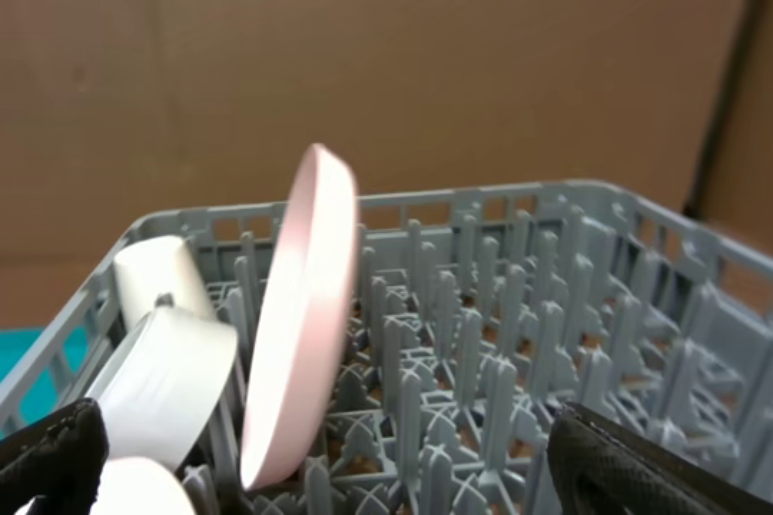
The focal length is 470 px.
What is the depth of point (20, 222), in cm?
61.2
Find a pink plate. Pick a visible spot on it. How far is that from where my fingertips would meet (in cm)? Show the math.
Where the fingertips would meet: at (324, 426), depth ≈ 9.5 cm
Pink plate: at (311, 272), depth ≈ 17.7 cm
Ahead = object depth - fingertip depth = 17.7 - 9.5 = 8.2 cm
Right of the fingertips ≈ -0.5 cm
Down from the fingertips ≈ -2.8 cm
Total distance = sqrt(ahead^2 + right^2 + down^2) = sqrt(8.2^2 + (-0.5)^2 + (-2.8)^2) = 8.7 cm
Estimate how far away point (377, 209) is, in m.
0.500
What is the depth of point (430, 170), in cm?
58.7
